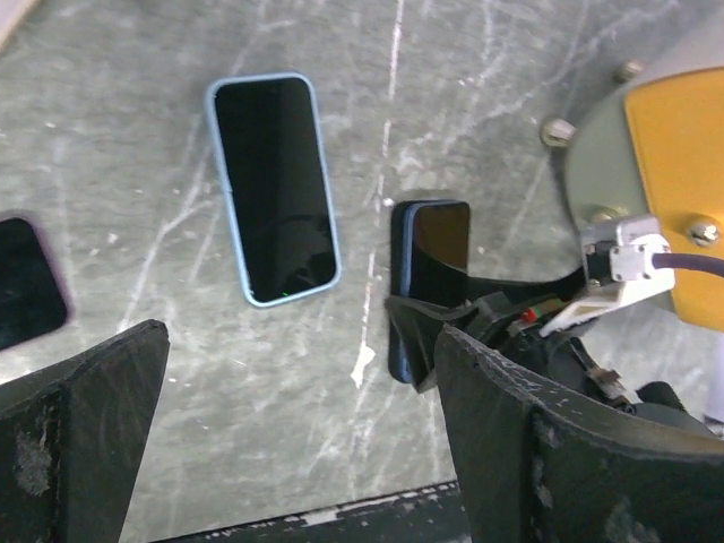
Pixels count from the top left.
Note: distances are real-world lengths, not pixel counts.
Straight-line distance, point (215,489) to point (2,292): 0.198 metres.
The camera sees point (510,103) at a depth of 0.449 metres.
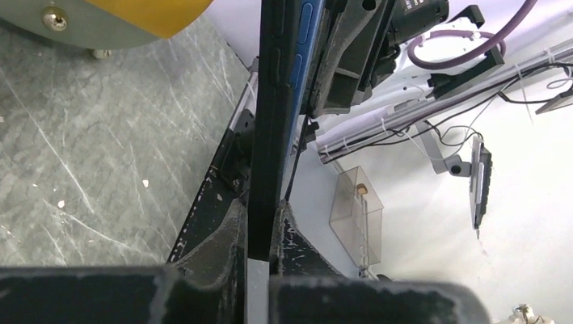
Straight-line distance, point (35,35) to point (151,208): 0.233 metres.
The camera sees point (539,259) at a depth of 1.422 metres.
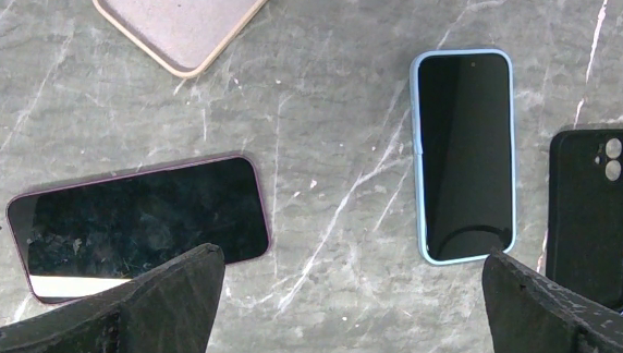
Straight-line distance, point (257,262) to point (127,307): 0.235 metres.
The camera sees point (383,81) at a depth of 0.327 metres.
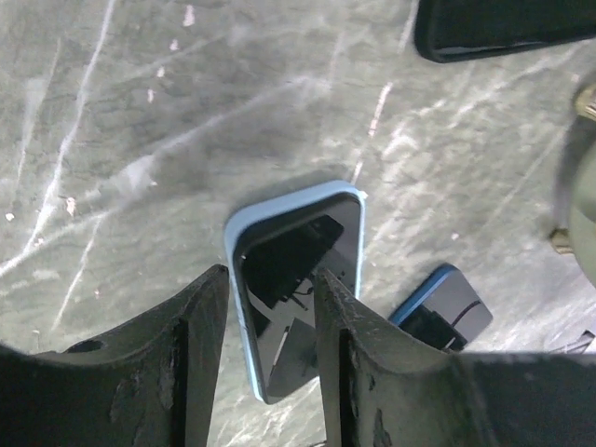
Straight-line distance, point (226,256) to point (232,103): 0.070 metres.
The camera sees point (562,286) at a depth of 0.482 metres.
